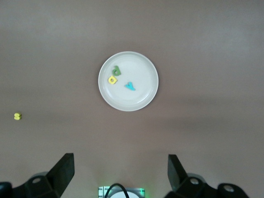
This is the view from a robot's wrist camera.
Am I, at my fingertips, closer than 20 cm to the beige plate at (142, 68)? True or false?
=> False.
